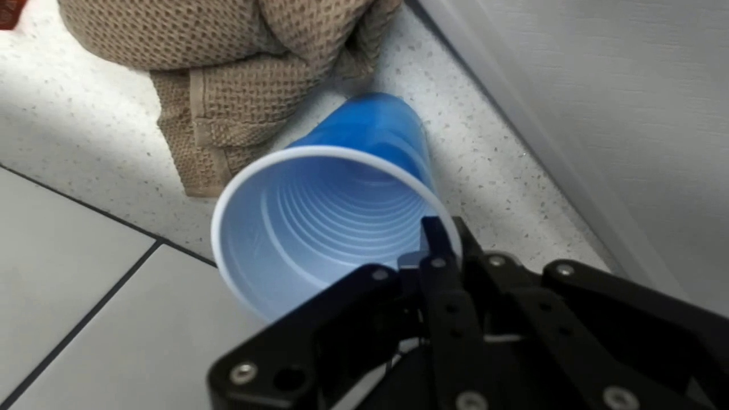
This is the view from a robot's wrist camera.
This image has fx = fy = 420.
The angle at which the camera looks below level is 56°.
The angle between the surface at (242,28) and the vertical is 46°.
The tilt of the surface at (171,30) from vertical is 72°.
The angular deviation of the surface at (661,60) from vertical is 90°.
